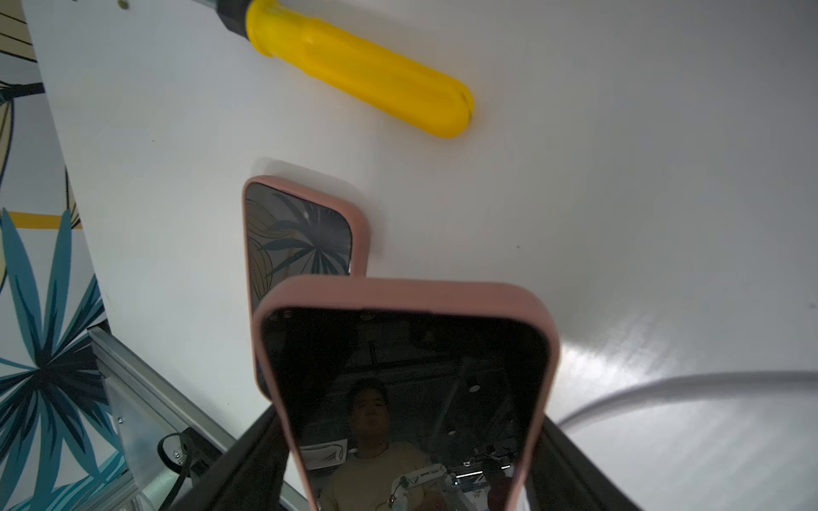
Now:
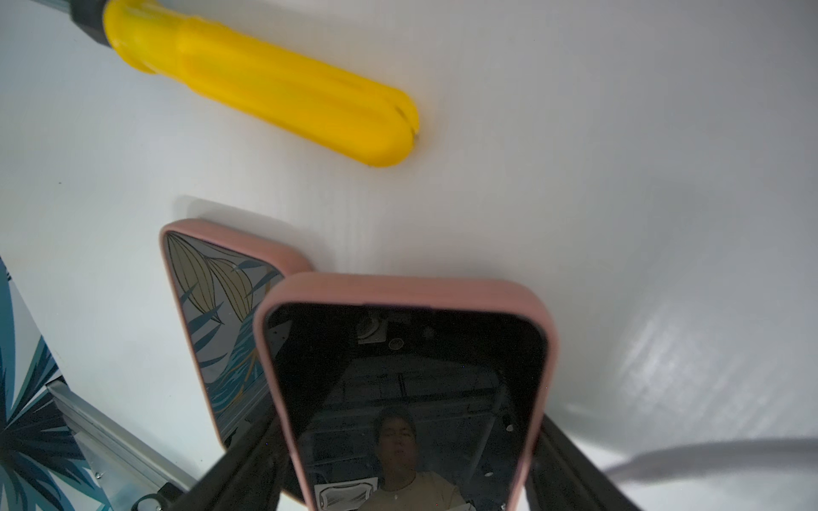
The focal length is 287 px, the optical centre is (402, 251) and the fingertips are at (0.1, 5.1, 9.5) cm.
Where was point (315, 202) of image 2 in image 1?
[380, 165]
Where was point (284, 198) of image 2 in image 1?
[352, 162]
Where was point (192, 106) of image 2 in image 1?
[289, 83]
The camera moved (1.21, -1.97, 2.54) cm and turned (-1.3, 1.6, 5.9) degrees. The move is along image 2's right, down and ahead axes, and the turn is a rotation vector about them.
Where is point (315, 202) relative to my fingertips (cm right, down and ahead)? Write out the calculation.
Same point in image 1: (380, 165)
Lens distortion: small
Corrected for the turn = (380, 165) rotated by (1.3, -1.6, -5.9) degrees = (363, 161)
Parallax in x = 363 - 315 = 48 px
Pixels from centre = 363 - 402 = -39 px
Depth = (focal length · move right - pixels from centre · move ahead) / parallax = (287 · 1.21 - (-39) · 2.54) / 48 = (347.27 - (-99.06)) / 48 = 446.33 / 48 = 9.3 cm
Right of the camera = (x - centre x) · depth / focal length = (315 - 402) · 9.3 / 287 = -2.8 cm
Down from the camera = (y - centre y) · depth / focal length = (202 - 251) · 9.3 / 287 = -1.6 cm
Offset = (right, down, depth) - fingertips = (-2.8, -1.6, 9.3) - (0.1, 5.1, 9.5) = (-2.9, -6.7, -0.2) cm
Is that point where the fingertips would close? no
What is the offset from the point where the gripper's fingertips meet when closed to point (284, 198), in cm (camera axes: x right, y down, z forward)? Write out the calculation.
Same point in image 1: (352, 162)
Lens distortion: small
Corrected for the turn = (352, 162) rotated by (1.3, -1.6, -5.9) degrees = (334, 160)
Parallax in x = 334 - 284 = 50 px
Pixels from centre = 334 - 402 = -68 px
Depth = (focal length · move right - pixels from centre · move ahead) / parallax = (287 · 1.21 - (-68) · 2.54) / 50 = (347.27 - (-172.72)) / 50 = 519.99 / 50 = 10.4 cm
Right of the camera = (x - centre x) · depth / focal length = (284 - 402) · 10.4 / 287 = -4.3 cm
Down from the camera = (y - centre y) · depth / focal length = (198 - 251) · 10.4 / 287 = -1.9 cm
Offset = (right, down, depth) - fingertips = (-4.3, -1.9, 10.4) - (0.1, 5.1, 9.5) = (-4.4, -7.0, 0.9) cm
Is that point where the fingertips would close? no
